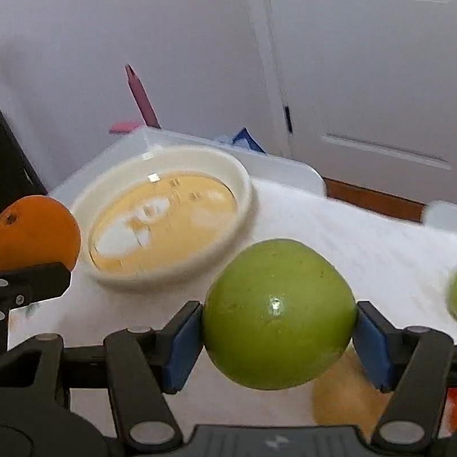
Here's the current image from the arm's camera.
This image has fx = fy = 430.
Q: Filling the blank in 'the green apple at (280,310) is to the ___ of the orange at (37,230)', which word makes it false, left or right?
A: left
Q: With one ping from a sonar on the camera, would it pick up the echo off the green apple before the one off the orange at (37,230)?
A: yes
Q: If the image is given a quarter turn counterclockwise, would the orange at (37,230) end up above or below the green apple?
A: below
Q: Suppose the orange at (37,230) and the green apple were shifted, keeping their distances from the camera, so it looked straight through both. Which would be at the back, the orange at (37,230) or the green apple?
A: the orange
